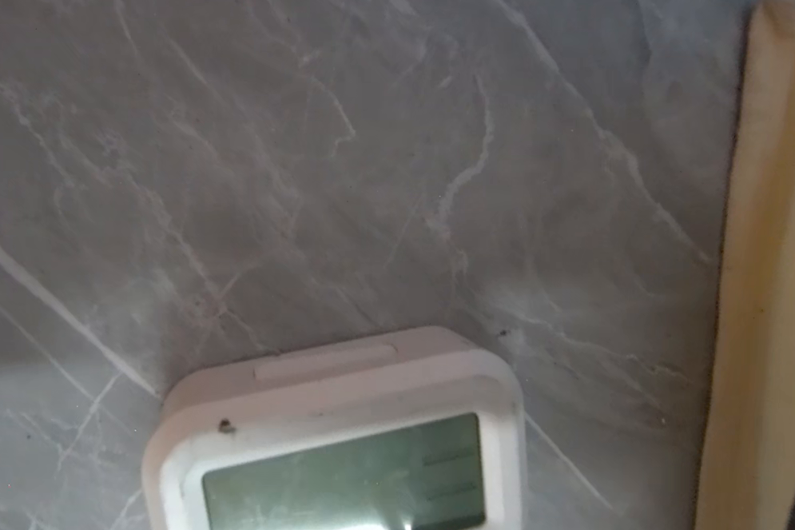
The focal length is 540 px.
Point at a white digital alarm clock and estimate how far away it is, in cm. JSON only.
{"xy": [335, 484], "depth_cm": 12.2}
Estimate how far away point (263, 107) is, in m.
0.137
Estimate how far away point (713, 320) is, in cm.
17.0
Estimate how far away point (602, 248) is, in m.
0.160
